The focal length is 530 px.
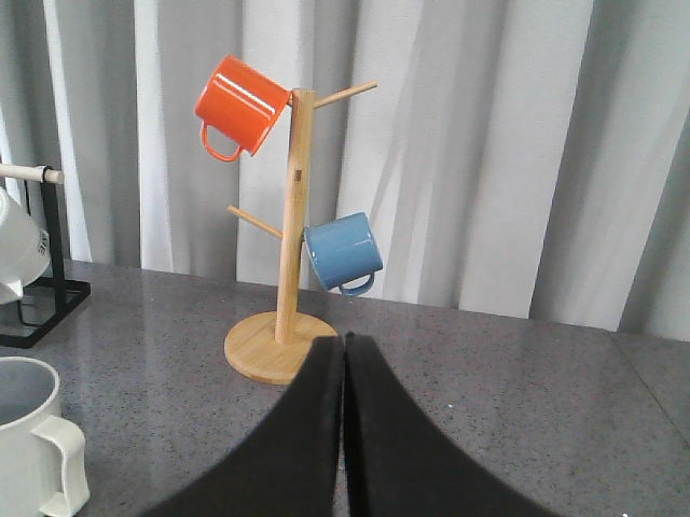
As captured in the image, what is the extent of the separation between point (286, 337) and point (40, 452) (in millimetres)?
276

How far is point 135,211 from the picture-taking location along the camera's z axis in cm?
74.4

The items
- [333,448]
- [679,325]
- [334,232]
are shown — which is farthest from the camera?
[679,325]

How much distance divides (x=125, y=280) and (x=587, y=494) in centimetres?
58.3

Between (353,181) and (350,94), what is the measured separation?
0.601 ft

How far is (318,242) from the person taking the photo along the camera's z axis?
0.53 metres

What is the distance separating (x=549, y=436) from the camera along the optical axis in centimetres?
51.7

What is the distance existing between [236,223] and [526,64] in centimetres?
41.6

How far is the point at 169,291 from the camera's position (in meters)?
0.70

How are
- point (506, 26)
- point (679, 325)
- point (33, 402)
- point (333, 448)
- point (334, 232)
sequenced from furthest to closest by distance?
point (679, 325) > point (506, 26) > point (334, 232) > point (33, 402) > point (333, 448)

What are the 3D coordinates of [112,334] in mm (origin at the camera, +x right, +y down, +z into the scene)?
(-255, 98, 595)

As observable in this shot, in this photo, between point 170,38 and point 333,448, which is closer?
point 333,448

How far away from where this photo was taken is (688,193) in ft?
2.16

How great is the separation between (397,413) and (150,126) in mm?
657

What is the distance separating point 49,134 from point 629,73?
0.72 meters

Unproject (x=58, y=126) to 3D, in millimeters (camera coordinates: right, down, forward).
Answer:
(-360, -152, 681)

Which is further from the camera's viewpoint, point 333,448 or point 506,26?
point 506,26

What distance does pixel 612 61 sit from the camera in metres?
0.60

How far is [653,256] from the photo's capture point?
2.302ft

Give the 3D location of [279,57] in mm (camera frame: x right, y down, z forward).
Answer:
(-73, -222, 627)

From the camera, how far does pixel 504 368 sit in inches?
24.11

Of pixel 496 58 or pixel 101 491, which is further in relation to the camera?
pixel 496 58

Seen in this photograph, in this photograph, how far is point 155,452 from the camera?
17.68 inches
